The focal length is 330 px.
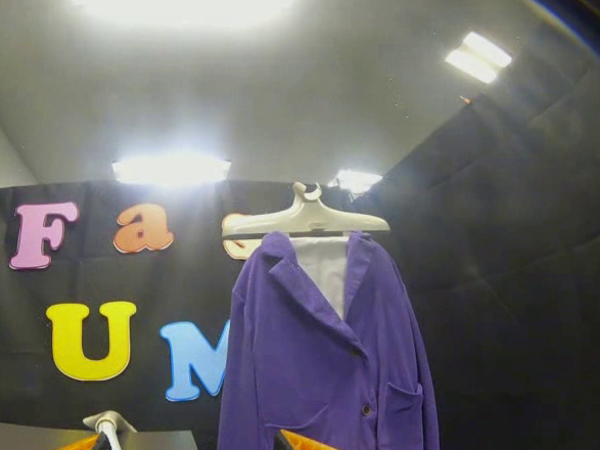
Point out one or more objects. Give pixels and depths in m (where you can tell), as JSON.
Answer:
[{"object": "white shirt", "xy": [325, 270], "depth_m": 0.660}, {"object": "pale hanger", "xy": [309, 216]}, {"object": "purple jacket", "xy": [315, 373], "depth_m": 0.521}]

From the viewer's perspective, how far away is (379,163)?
12.397ft

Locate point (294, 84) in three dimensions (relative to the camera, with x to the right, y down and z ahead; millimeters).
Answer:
(53, -1263, 2432)

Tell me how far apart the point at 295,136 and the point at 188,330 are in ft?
8.446

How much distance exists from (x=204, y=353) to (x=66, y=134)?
2.542m

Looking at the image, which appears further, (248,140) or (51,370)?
(248,140)

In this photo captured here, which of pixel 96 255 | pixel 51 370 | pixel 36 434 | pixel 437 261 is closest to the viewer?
pixel 36 434

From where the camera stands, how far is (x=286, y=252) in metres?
0.626

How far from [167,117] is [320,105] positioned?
4.170 ft

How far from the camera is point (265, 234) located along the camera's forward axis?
687mm

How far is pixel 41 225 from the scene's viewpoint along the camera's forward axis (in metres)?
0.989

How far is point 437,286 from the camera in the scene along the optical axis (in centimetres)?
112.2

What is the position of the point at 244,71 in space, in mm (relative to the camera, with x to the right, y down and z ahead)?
(-288, -1312, 2217)

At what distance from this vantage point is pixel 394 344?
1.923 ft

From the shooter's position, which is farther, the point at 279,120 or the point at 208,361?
the point at 279,120

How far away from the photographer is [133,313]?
956 mm

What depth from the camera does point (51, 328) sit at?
80.7cm

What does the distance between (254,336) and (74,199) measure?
1055mm
